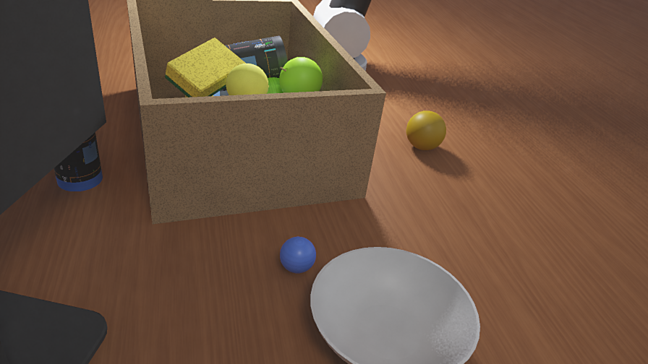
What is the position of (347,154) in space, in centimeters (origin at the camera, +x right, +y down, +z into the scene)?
(3.2, -3.7, 69.4)

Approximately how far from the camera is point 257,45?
807 millimetres

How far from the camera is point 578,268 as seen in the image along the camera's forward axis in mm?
677

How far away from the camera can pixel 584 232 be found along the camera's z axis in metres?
0.743

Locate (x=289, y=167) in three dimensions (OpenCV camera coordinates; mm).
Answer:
(-45, -19, 674)

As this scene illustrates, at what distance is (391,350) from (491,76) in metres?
0.871

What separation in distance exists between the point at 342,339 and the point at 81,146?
1.358 feet

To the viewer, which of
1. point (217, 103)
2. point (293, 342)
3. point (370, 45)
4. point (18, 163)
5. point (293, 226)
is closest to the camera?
point (18, 163)

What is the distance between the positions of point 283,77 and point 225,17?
0.241 m

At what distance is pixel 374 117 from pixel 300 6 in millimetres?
360

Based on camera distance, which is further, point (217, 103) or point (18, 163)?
point (217, 103)

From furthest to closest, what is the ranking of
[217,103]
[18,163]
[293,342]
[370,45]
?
1. [370,45]
2. [217,103]
3. [293,342]
4. [18,163]

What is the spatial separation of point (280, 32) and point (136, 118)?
31.4cm

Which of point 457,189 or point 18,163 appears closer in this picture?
point 18,163

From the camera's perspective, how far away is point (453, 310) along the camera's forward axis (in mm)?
557

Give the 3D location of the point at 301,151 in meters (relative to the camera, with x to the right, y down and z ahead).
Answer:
(-0.030, -0.040, 0.664)

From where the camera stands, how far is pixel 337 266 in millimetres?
575

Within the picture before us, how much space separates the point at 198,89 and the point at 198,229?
0.605ft

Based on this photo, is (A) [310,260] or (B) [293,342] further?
(A) [310,260]

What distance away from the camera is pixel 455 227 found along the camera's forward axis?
720 millimetres

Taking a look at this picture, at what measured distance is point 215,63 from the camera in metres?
0.710

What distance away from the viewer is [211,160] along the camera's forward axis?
0.627 m

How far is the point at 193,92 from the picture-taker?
26.84 inches
